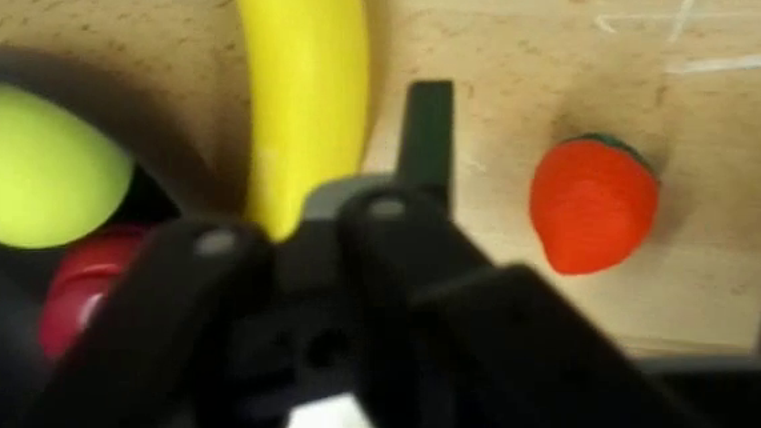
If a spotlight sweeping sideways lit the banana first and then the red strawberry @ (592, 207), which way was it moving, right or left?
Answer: right
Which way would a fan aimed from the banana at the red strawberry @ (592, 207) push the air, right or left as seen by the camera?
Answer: right
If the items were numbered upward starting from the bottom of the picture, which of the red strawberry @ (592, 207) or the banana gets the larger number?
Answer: the banana
